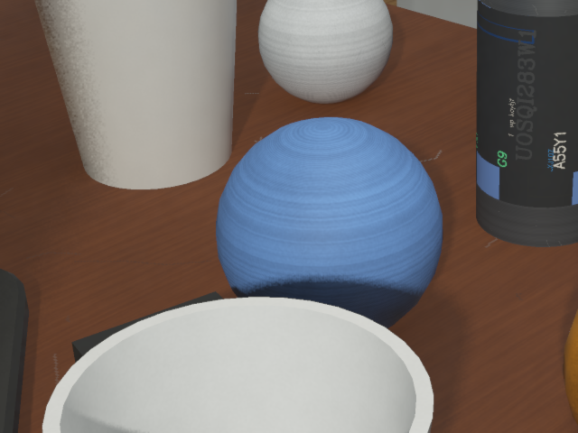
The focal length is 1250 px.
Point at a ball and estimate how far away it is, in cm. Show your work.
Pixel: (331, 220)
Edges: (222, 193), (442, 239)
Size in the image = √((442 - 222)² + (239 - 193)²) = 225 px
Actual size ≈ 6.4 cm
Depth = focal length × actual size / size in the image = 1250 × 6.4 / 225 = 35.6 cm
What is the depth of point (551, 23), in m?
0.381
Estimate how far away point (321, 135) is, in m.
0.349
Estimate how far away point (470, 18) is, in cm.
281.3
